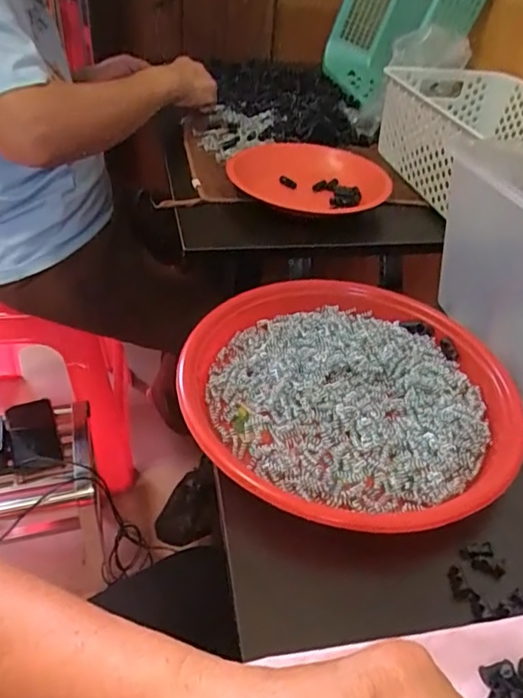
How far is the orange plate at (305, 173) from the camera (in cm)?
68.2
